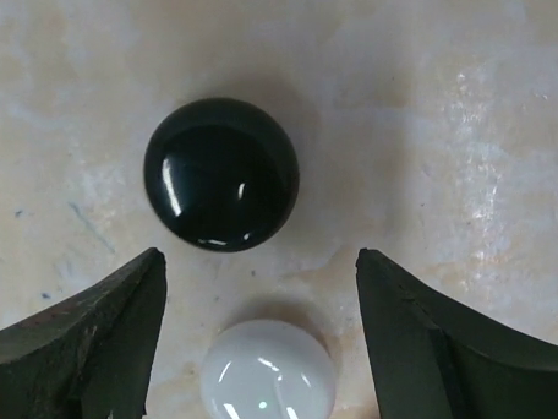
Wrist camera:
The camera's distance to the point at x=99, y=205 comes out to 17 cm.
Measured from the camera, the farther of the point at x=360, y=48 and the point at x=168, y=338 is the point at x=168, y=338.
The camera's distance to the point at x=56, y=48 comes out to 16 cm.
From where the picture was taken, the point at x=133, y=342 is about 11 cm away.
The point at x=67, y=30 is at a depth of 15 cm.
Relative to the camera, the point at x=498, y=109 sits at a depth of 14 cm.
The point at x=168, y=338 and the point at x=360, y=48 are 13 cm apart.
